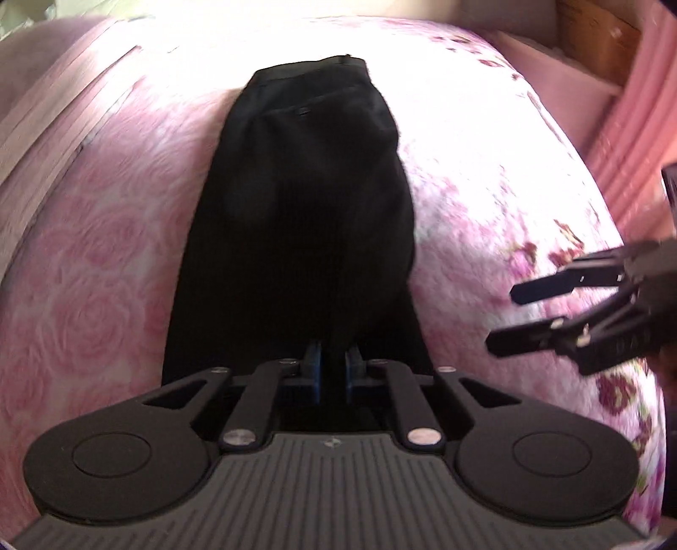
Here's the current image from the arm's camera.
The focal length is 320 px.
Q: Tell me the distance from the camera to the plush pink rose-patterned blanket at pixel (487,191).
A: The image puts the plush pink rose-patterned blanket at pixel (487,191) at a depth of 33.9cm.
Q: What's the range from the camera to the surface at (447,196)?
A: The depth of the surface at (447,196) is 33.5cm.
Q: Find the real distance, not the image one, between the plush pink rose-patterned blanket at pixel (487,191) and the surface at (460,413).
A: Measured in 3D, the distance from the plush pink rose-patterned blanket at pixel (487,191) to the surface at (460,413) is 33.6cm.
